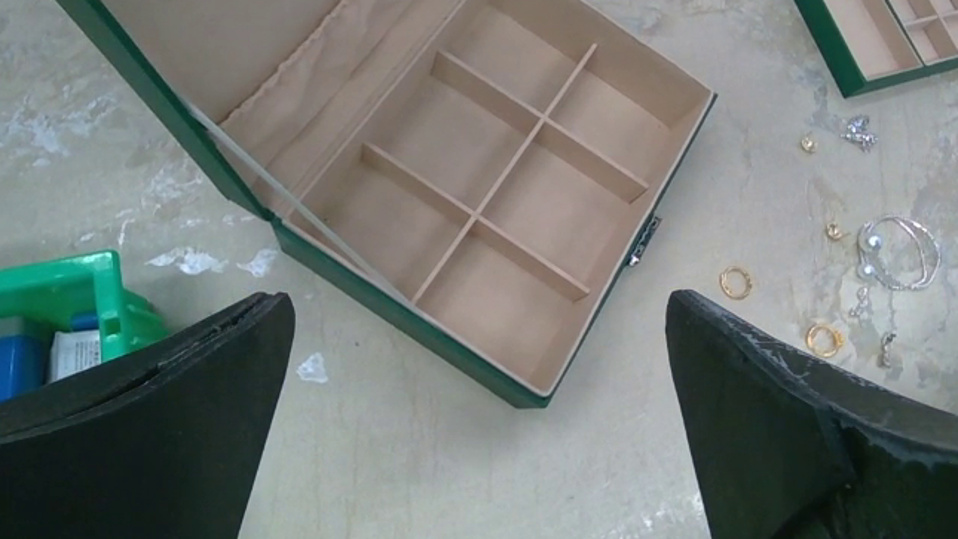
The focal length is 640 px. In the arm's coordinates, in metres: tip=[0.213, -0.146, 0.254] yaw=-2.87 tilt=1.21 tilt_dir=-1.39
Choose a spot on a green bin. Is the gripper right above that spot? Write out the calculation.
Green bin: at (94, 276)
Going straight down, the gripper lands at: (404, 386)
Offset right in the image ≈ -0.144 m
Offset up in the image ≈ 0.038 m
Image right, in the arm's axes = (cos(yaw), sin(yaw)) = (cos(-2.87), sin(-2.87)) = (-0.963, -0.268)
Image up, in the arm's axes = (-sin(yaw), cos(yaw)) = (0.268, -0.963)
Move = offset right × image right + offset up × image up = -0.144 × (-0.963, -0.268) + 0.038 × (0.268, -0.963) = (0.149, 0.002) m
Goal = tip + move = (0.213, -0.146) + (0.149, 0.002) = (0.362, -0.144) m
Length of the move = √(0.149² + 0.002²) = 0.149 m
Lined up (within 0.02 m)? 0.149 ≥ 0.02, so no
